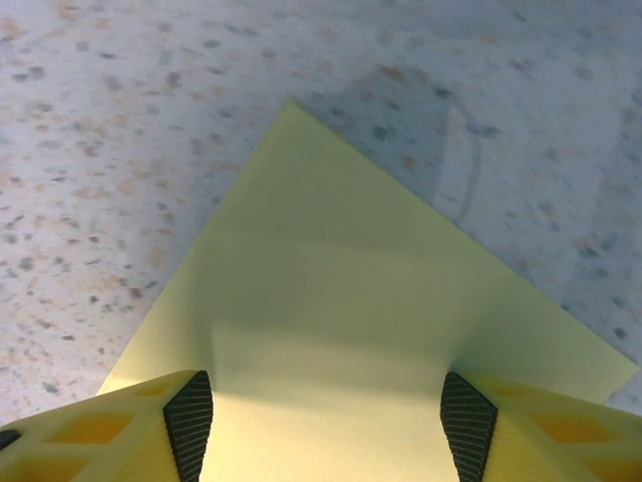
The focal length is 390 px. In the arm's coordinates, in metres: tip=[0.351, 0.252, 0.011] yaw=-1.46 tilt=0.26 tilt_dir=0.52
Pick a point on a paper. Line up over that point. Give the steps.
Paper: pixel (328, 298)
Spot straight below the gripper: (329, 384)
Offset right in the picture ≈ 0.001 m
Offset up in the picture ≈ 0.023 m
Picture right, in the arm's axes = (cos(yaw), sin(yaw)) = (cos(-1.46), sin(-1.46)) = (0.111, -0.994)
Picture up, in the arm's axes = (-sin(yaw), cos(yaw)) = (0.994, 0.111)
Move = offset right × picture right + offset up × picture up = 0.001 × (0.111, -0.994) + 0.023 × (0.994, 0.111) = (0.023, 0.002) m
Goal = tip + move = (0.351, 0.252) + (0.023, 0.002) = (0.374, 0.254) m
Length of the move = √(0.023² + 0.002²) = 0.023 m
Lined up already (within 0.02 m)? 0.023 ≥ 0.02, so no
